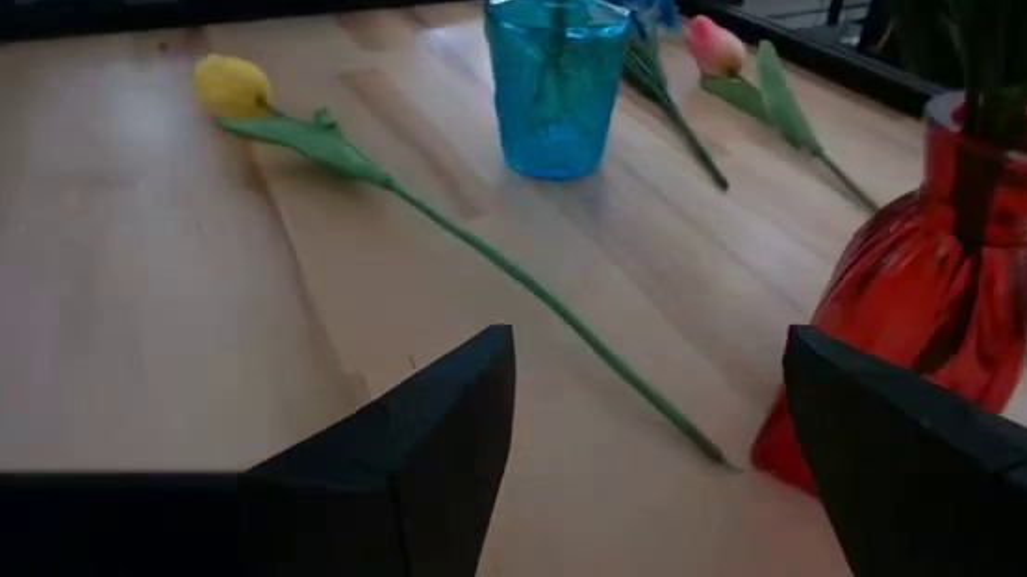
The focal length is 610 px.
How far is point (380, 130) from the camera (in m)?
0.33
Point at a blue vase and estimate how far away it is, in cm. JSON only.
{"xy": [555, 67], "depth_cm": 27.6}
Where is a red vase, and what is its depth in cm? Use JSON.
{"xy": [964, 281], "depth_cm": 13.8}
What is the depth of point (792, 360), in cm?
10.3
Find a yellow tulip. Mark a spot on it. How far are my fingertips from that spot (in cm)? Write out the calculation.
Where the fingertips would meet: pixel (657, 349), depth ~ 10.9 cm
Yellow tulip: pixel (234, 86), depth ~ 31.0 cm
Forward = object depth - fingertip depth = 31.0 - 10.9 = 20.1 cm
Right of the fingertips ~ -20.0 cm
Down from the fingertips ~ -10.1 cm
Total distance = sqrt(forward**2 + right**2 + down**2) = sqrt(20.1**2 + (-20.0)**2 + (-10.1)**2) = 30.1 cm
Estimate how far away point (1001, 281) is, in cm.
13.8
